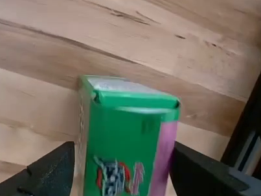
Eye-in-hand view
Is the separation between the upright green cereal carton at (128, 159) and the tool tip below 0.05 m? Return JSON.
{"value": true}
